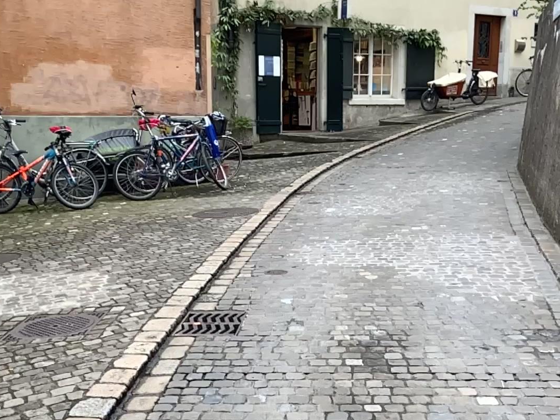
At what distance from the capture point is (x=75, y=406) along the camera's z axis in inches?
144

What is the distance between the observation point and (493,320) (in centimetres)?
481

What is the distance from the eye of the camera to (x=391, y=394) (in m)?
3.75

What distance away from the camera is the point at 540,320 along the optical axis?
4790 millimetres
